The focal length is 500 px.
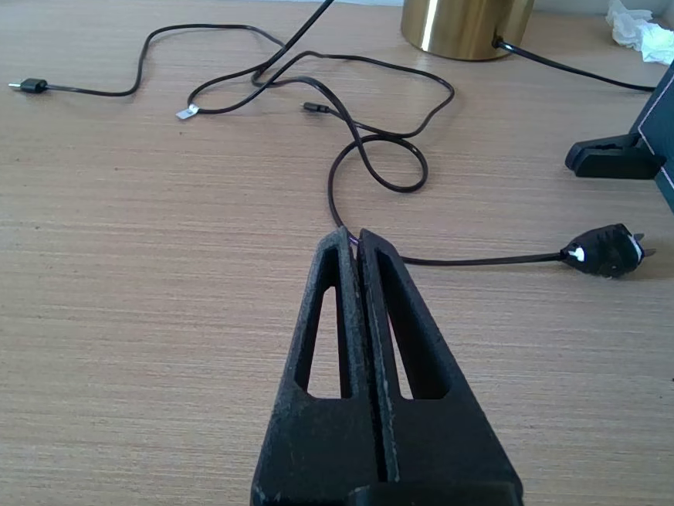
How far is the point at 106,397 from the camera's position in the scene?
0.786ft

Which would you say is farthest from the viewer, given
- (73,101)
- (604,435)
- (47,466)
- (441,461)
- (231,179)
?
(73,101)

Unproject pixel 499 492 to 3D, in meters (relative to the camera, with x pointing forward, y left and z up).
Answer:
(0.063, -0.020, -0.030)

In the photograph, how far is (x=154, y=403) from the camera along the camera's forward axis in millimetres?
239

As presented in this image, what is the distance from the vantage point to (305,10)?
52.7cm

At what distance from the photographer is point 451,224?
1.094ft

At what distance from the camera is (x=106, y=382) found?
24.5cm

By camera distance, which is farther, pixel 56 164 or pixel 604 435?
pixel 56 164

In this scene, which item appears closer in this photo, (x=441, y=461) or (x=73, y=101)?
(x=441, y=461)

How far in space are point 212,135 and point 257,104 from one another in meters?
0.054

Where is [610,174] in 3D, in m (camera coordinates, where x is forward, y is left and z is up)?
(0.373, -0.197, 0.056)

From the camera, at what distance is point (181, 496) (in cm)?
21.2

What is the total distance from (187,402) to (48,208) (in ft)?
0.576

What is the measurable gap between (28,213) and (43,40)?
0.796 feet

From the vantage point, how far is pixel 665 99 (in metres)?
0.368

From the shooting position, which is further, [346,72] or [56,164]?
[346,72]

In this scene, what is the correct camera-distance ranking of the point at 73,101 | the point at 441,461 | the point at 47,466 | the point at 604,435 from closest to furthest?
the point at 441,461 < the point at 47,466 < the point at 604,435 < the point at 73,101

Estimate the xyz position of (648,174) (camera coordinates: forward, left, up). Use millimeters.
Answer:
(374, -225, 56)

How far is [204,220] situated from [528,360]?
21.0 centimetres

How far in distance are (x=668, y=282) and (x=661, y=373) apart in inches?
2.72

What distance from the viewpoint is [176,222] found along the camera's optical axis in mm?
321

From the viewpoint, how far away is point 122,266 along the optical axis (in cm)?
29.4

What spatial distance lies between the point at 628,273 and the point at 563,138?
13.4 centimetres
